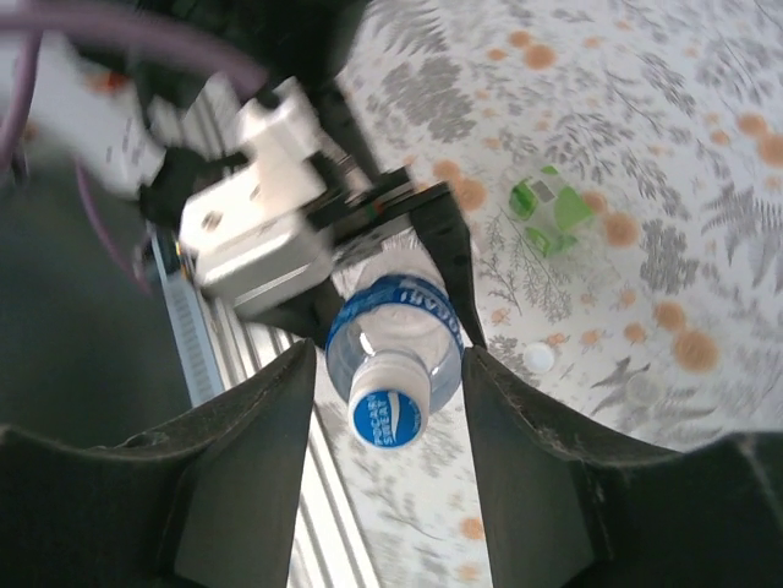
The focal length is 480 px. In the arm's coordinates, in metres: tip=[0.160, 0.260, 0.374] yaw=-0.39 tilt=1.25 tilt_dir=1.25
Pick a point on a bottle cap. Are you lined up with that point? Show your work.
Bottle cap: pixel (390, 410)
Where the gripper would land if lowered straight down: (402, 372)
Offset right in the picture ≈ -0.004 m
Offset up in the picture ≈ -0.014 m
Picture right, in the arm's axes = (cos(yaw), sin(yaw)) = (cos(-0.39), sin(-0.39)) = (0.925, -0.380)
Picture up, in the arm's axes = (-sin(yaw), cos(yaw)) = (0.380, 0.925)
Move = offset right * picture right + offset up * picture up = -0.004 * (0.925, -0.380) + (-0.014) * (0.380, 0.925) = (-0.009, -0.011) m
New position = tip + move = (0.160, 0.260) + (-0.009, -0.011) = (0.151, 0.249) m
Length of the move = sqrt((-0.009)^2 + (-0.011)^2) = 0.014 m
Lined up (within 0.02 m)? 0.014 < 0.02, so yes
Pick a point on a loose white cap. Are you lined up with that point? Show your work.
Loose white cap: pixel (538, 358)
Where the gripper would land if lowered straight down: (402, 372)
Offset right in the picture ≈ 0.086 m
Offset up in the picture ≈ 0.082 m
Picture right, in the arm's axes = (cos(yaw), sin(yaw)) = (cos(-0.39), sin(-0.39)) = (0.925, -0.380)
Picture up, in the arm's axes = (-sin(yaw), cos(yaw)) = (0.380, 0.925)
Move = offset right * picture right + offset up * picture up = 0.086 * (0.925, -0.380) + 0.082 * (0.380, 0.925) = (0.111, 0.043) m
New position = tip + move = (0.160, 0.260) + (0.111, 0.043) = (0.271, 0.303) m
Length of the move = sqrt(0.111^2 + 0.043^2) = 0.119 m
Lined up (within 0.02 m)? 0.119 >= 0.02, so no
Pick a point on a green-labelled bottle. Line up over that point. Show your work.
Green-labelled bottle: pixel (547, 207)
Where the gripper would land if lowered straight down: (402, 372)
Offset right in the picture ≈ 0.103 m
Offset up in the picture ≈ 0.222 m
Picture right, in the arm's axes = (cos(yaw), sin(yaw)) = (cos(-0.39), sin(-0.39)) = (0.925, -0.380)
Picture up, in the arm's axes = (-sin(yaw), cos(yaw)) = (0.380, 0.925)
Move = offset right * picture right + offset up * picture up = 0.103 * (0.925, -0.380) + 0.222 * (0.380, 0.925) = (0.180, 0.166) m
New position = tip + move = (0.160, 0.260) + (0.180, 0.166) = (0.340, 0.426) m
Length of the move = sqrt(0.180^2 + 0.166^2) = 0.245 m
Lined up before moving (within 0.02 m)? 0.245 >= 0.02, so no
